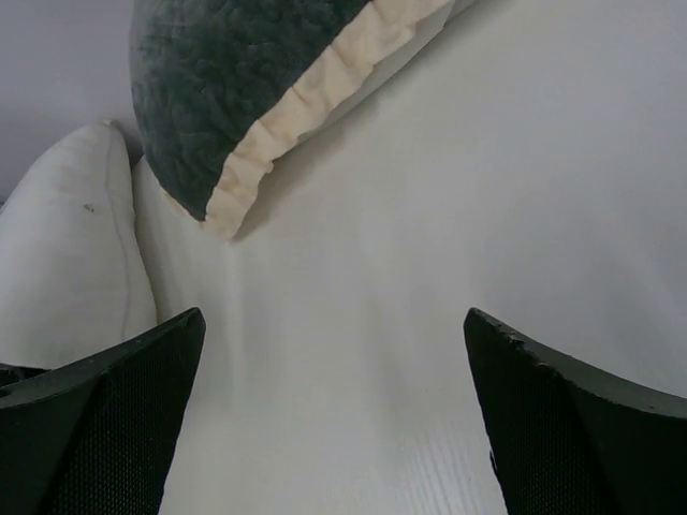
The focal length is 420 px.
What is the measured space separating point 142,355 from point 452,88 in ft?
0.99

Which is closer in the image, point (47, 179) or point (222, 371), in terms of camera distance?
point (222, 371)

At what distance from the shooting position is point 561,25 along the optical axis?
274 mm

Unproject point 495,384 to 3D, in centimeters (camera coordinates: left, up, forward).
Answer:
(-4.4, -3.6, 12.1)

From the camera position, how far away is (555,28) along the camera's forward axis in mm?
276

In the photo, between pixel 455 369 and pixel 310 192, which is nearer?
pixel 455 369

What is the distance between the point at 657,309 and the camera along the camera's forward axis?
20.4 cm

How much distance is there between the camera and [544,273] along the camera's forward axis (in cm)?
24.5

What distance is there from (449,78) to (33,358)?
0.49 meters

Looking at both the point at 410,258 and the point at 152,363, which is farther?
the point at 410,258

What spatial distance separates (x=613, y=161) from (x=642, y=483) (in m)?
0.22

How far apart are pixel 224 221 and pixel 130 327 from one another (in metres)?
0.18

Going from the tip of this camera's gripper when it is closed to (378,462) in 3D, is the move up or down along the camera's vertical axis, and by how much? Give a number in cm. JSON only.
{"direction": "down", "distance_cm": 12.0}

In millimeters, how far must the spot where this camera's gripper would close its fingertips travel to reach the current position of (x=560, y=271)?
157

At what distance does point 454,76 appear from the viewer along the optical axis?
1.068 feet

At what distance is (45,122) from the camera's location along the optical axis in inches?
28.45

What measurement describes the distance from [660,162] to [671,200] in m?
0.02

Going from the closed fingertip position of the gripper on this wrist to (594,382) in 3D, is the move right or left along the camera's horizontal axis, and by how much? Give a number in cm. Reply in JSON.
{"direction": "right", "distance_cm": 5.6}

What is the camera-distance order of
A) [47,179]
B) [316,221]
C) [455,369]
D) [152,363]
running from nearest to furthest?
1. [152,363]
2. [455,369]
3. [316,221]
4. [47,179]

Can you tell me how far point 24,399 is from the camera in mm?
72

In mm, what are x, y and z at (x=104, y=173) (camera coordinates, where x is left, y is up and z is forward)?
(378, 139, 661)

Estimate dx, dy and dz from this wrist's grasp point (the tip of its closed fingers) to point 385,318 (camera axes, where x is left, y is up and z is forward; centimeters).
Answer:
(-3.6, -2.3, 16.7)

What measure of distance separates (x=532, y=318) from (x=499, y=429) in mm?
142

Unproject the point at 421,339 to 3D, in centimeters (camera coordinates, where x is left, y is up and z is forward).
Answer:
(-5.4, -5.4, 29.1)

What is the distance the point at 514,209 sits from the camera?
267 millimetres

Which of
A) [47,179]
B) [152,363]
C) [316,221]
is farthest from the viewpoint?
[47,179]

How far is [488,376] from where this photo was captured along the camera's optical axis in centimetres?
12.7
